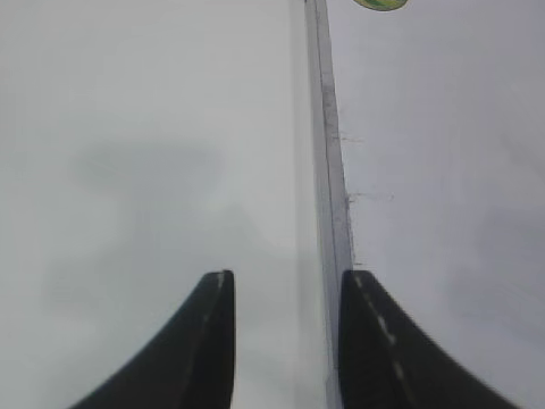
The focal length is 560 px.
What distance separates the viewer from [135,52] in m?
0.46

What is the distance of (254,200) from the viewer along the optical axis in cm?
38.1

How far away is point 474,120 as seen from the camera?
0.42 m

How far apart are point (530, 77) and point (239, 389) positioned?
339 mm

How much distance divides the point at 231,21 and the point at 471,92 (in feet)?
0.71

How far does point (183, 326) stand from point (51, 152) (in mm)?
337

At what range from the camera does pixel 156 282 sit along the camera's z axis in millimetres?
343

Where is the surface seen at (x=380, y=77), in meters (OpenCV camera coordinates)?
(0.088, -0.103, 0.447)

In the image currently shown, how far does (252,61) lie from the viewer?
1.511 feet

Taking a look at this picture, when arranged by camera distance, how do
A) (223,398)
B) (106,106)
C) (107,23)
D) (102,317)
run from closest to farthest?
(223,398)
(102,317)
(106,106)
(107,23)

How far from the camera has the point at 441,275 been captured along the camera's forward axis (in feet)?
1.15

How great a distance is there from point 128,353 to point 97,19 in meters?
0.30

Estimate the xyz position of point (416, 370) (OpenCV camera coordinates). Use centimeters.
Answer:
(2.0, 2.3, 8.1)

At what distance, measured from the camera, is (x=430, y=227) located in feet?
1.21

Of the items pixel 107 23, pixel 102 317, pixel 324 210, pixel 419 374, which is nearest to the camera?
pixel 419 374

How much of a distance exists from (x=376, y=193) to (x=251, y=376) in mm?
146

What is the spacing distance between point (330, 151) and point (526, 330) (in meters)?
0.17

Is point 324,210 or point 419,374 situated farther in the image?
point 324,210

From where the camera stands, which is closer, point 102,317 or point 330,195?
point 102,317

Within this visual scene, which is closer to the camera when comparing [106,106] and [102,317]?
[102,317]

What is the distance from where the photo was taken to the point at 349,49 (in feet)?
1.52

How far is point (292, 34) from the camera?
19.04 inches

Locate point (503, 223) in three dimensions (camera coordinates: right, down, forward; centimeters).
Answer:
(15.3, 1.2, 37.3)
